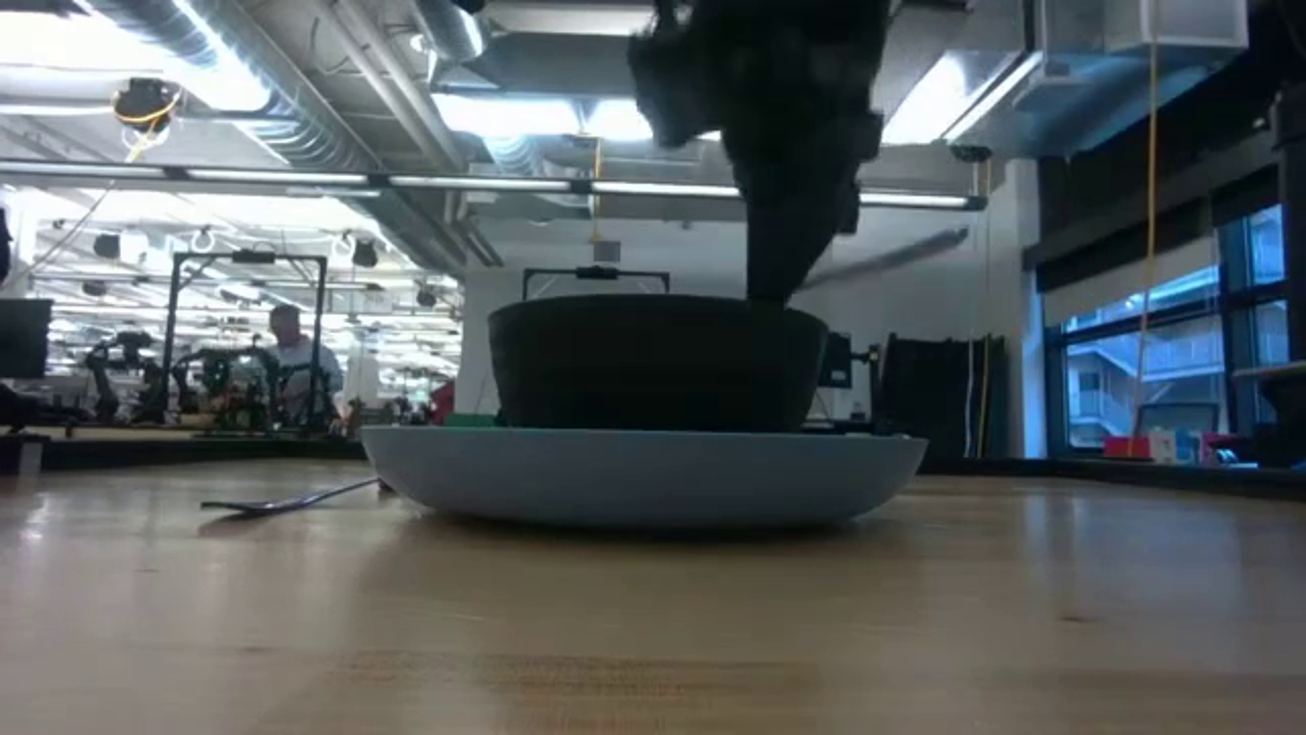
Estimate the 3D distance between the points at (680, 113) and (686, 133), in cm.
1.8
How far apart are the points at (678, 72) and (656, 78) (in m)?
0.01
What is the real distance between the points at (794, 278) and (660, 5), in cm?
13.3
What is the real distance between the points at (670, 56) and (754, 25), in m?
0.08
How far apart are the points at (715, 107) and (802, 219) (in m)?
0.08
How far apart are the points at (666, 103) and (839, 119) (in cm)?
8.9
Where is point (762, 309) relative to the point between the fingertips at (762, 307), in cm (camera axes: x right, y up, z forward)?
0.0, -0.1, 0.2
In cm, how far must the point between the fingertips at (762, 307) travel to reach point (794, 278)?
2.0
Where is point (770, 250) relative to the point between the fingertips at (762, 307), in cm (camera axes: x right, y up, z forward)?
0.2, 2.4, -0.9
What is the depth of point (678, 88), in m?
0.31
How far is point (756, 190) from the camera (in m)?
0.28
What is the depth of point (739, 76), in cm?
29.1
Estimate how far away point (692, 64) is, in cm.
30.1
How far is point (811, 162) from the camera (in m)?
0.28
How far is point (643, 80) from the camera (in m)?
0.31
